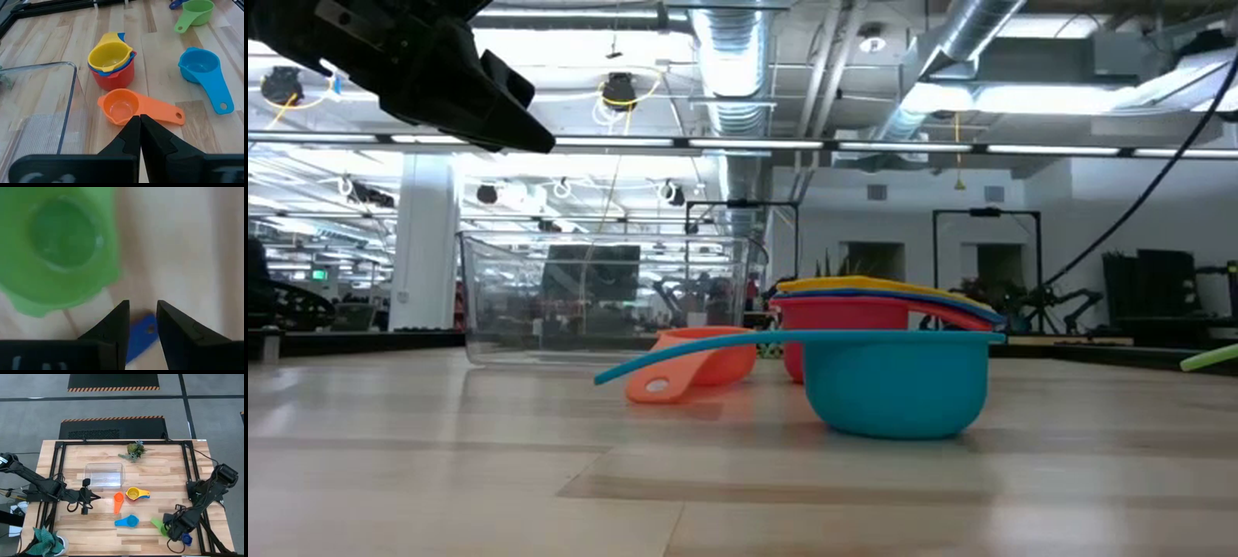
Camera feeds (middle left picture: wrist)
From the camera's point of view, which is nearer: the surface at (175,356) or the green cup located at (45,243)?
The surface at (175,356).
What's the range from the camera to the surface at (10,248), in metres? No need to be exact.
Close to 0.10 metres.
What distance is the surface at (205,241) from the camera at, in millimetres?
121 millimetres or so.
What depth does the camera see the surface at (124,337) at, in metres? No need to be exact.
0.08 metres from the camera.
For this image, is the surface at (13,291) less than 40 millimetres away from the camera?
no
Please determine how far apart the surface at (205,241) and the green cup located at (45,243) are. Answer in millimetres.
Straight line: 115 millimetres.
